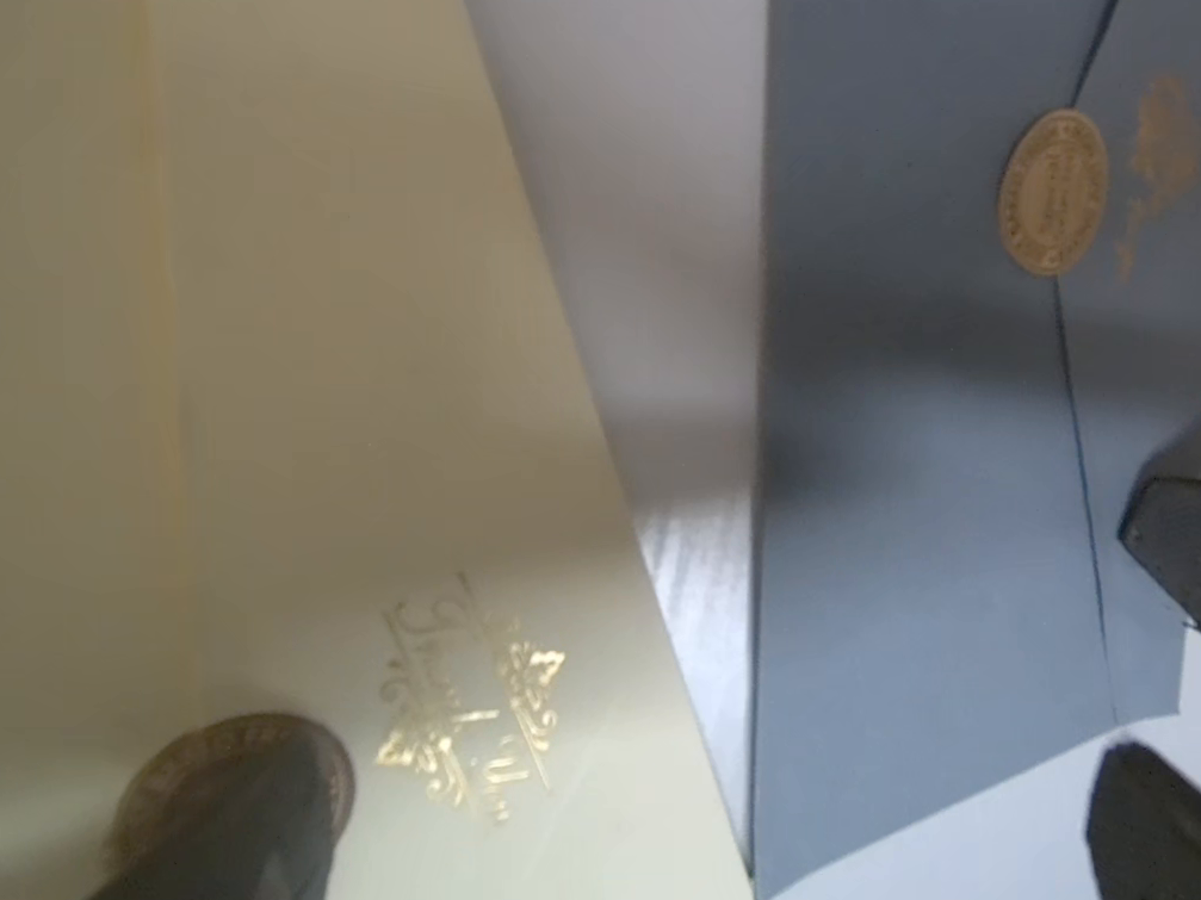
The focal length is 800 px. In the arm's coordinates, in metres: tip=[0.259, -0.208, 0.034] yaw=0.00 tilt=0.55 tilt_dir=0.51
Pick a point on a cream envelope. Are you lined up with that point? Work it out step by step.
Cream envelope: at (375, 362)
Going straight down, the gripper lands at: (627, 666)
Gap right in the image ≈ -0.031 m
Gap up in the image ≈ 0.047 m
Image right, in the arm's axes = (cos(yaw), sin(yaw)) = (cos(0.00), sin(0.00)) = (1.000, 0.000)
Image up, in the arm's axes = (-sin(yaw), cos(yaw)) = (0.000, 1.000)
Move = gap right × image right + gap up × image up = -0.031 × (1.000, 0.000) + 0.047 × (0.000, 1.000) = (-0.031, 0.047) m
Target = tip + move = (0.259, -0.208) + (-0.031, 0.047) = (0.228, -0.161) m
Distance to move = √((-0.031)² + 0.047²) = 0.056 m
Lined up (within 0.02 m)? 0.056 ≥ 0.02, so no
